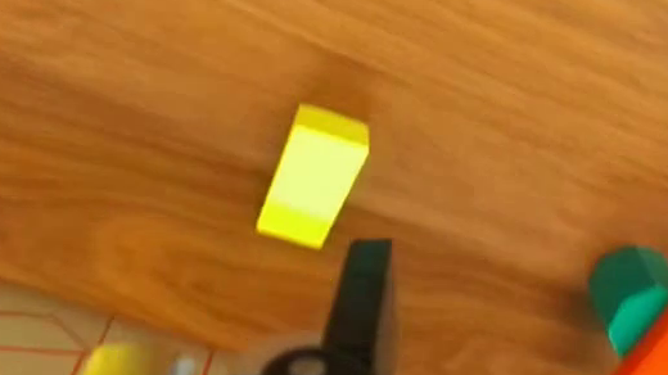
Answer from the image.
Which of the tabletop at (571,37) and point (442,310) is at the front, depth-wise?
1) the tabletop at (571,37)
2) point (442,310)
1
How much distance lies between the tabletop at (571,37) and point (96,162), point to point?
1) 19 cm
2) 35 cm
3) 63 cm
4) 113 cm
1
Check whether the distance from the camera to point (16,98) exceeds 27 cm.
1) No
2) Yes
2
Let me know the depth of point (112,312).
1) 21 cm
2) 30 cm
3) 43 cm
3
